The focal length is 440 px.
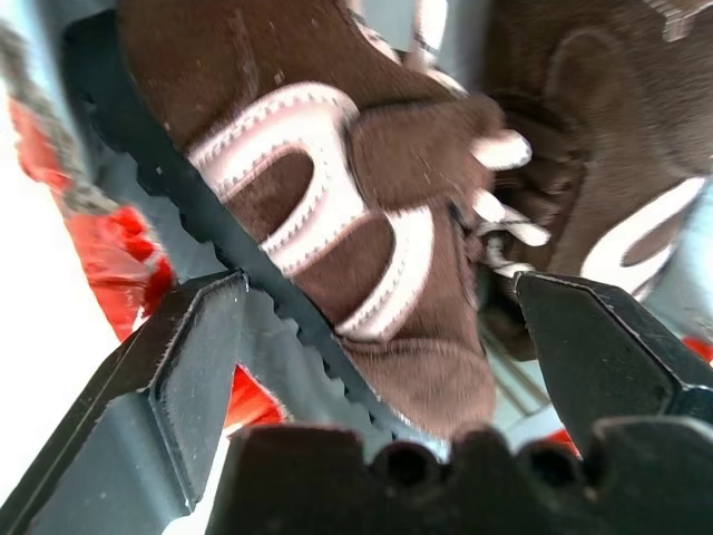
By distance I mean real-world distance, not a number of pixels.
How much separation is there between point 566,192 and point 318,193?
71 millimetres

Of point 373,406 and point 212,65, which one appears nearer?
point 212,65

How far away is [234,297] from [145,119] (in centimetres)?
4.2

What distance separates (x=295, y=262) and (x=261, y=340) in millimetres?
24

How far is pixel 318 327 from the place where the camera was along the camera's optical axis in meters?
0.12

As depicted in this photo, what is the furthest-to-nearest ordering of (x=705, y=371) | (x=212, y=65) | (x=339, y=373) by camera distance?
(x=339, y=373) → (x=212, y=65) → (x=705, y=371)

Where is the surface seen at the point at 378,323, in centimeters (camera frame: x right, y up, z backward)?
(0.7, -1.5, -11.6)

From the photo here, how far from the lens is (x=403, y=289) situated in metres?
0.11

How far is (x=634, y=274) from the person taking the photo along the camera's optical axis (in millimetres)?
143

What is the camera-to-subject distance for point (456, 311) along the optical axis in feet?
0.39

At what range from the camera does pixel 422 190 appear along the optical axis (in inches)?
3.95

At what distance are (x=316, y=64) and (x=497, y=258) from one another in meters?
0.08

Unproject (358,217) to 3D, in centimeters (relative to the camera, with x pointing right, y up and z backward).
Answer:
(0.2, 1.1, -10.3)

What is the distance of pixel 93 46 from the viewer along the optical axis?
0.08 meters

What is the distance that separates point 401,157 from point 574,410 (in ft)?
0.20

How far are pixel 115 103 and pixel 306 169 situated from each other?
0.04 metres

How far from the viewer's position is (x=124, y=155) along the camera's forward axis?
9.5cm

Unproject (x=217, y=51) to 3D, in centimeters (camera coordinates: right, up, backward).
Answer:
(-2.7, 4.3, -8.8)

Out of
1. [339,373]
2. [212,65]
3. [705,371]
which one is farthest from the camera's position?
[339,373]

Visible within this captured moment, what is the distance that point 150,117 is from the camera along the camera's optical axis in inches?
3.62

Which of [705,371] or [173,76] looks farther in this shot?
[173,76]

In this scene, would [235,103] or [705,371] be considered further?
[235,103]

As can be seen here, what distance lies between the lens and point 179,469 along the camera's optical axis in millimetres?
66
